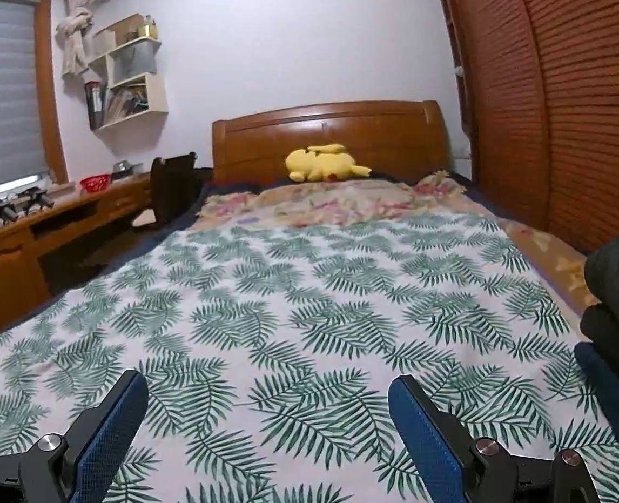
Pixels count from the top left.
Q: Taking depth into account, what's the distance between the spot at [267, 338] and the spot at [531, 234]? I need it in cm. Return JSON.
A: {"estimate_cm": 68}
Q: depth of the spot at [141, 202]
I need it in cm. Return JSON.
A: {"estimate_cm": 190}
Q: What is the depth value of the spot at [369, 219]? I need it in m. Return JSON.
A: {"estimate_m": 1.25}
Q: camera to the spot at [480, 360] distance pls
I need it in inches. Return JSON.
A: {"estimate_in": 16}
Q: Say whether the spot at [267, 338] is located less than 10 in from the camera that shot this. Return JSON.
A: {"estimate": false}
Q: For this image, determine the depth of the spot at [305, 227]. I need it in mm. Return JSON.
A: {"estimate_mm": 1169}
